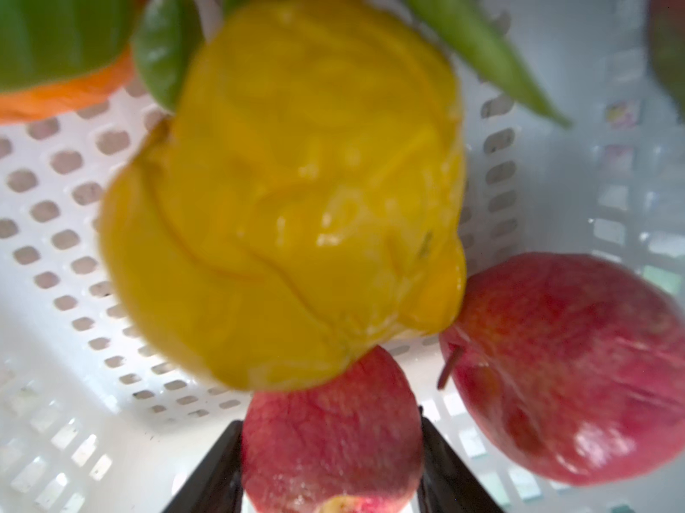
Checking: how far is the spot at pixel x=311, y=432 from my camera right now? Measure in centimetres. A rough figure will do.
7

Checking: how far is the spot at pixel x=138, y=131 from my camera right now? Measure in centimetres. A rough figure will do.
8

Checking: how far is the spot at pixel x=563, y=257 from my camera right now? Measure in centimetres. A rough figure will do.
8

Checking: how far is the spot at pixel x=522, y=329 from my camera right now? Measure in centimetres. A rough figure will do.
7

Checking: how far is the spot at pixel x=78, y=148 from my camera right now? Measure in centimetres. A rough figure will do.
8

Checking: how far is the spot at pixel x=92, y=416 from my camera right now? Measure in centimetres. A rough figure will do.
11

